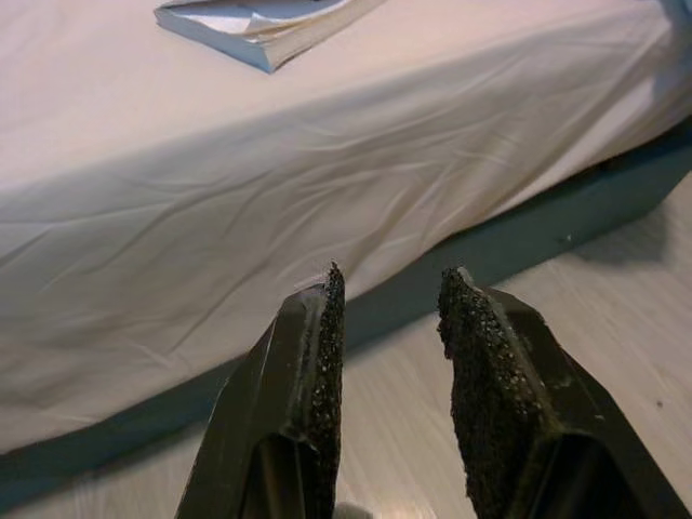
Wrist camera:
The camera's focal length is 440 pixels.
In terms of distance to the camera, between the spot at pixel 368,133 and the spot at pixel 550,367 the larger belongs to the spot at pixel 368,133.
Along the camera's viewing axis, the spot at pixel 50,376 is 34.7cm out.
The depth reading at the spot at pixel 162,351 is 38.5cm.
